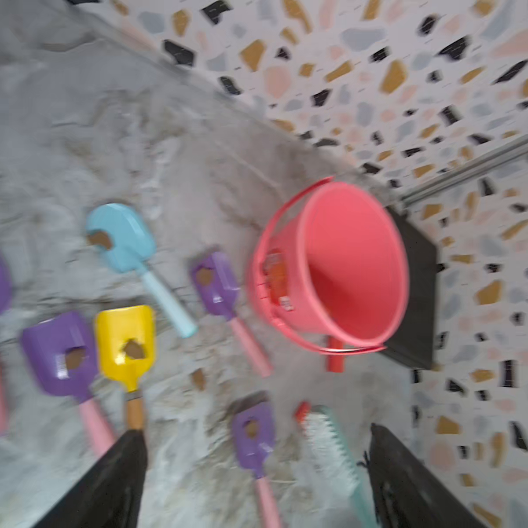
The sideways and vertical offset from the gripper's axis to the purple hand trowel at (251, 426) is 8 millimeters to the left and 306 millimeters down.
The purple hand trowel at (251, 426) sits 391 millimeters from the gripper's fingertips.
